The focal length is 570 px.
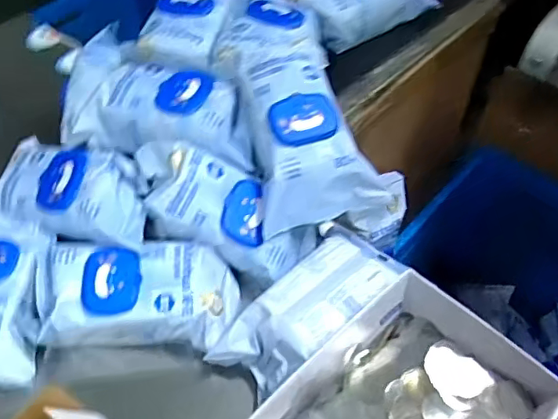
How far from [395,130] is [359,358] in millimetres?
696

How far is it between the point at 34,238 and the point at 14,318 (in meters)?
0.11

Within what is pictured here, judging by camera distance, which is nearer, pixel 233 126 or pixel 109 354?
pixel 109 354

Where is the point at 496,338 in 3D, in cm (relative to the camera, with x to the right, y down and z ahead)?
(23.1, 13.7, 60.1)

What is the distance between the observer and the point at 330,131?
2.286 ft

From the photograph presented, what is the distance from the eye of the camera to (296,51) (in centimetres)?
73.6

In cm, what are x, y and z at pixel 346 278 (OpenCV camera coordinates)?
(8.0, 8.2, 67.0)

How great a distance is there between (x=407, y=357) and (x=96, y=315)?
0.36 meters

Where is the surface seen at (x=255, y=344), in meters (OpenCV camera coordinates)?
(-0.026, 0.153, 0.645)

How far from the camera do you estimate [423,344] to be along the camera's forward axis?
67.5cm

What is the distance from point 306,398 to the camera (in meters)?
0.58

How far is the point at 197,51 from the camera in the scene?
2.565 feet

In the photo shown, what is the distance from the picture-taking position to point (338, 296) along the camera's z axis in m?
0.66

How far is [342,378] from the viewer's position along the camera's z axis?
61.4 centimetres

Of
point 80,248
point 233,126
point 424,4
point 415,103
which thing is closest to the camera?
point 80,248

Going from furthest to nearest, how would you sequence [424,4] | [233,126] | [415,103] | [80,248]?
[415,103], [424,4], [233,126], [80,248]

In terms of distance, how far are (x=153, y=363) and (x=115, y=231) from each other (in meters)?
0.17

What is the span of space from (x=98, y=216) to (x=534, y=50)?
70.1 cm

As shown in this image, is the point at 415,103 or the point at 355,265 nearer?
the point at 355,265

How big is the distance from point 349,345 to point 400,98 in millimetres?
709

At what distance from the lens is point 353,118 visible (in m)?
0.85

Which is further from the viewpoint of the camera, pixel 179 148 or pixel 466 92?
pixel 466 92

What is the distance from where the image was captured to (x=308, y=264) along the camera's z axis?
27.29 inches
